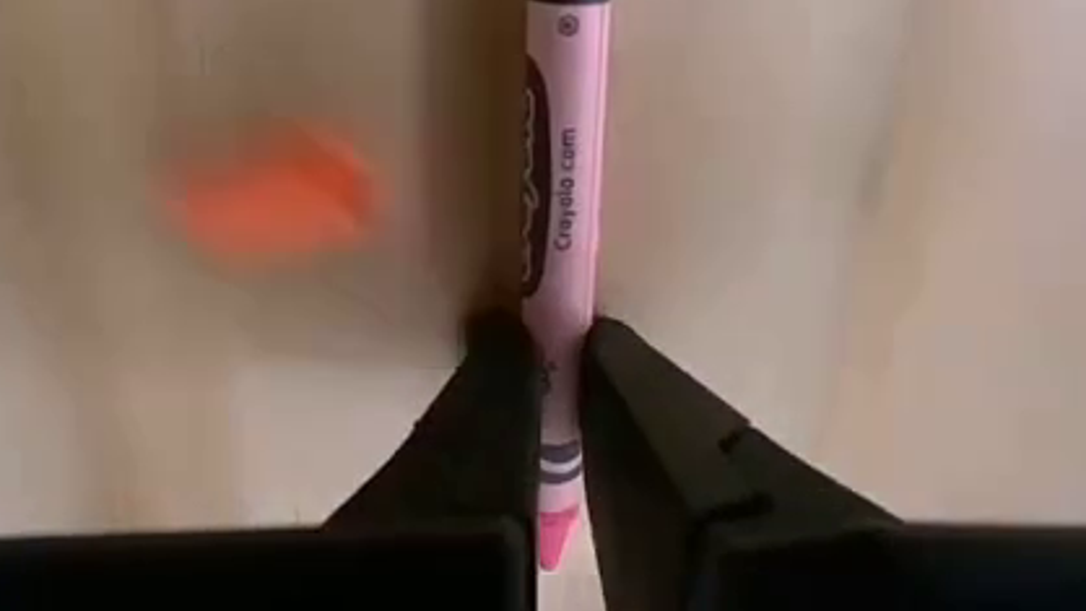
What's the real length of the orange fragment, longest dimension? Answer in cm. 2.4
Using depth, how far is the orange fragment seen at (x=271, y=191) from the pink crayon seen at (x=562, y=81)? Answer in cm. 3.7
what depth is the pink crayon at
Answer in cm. 8.7
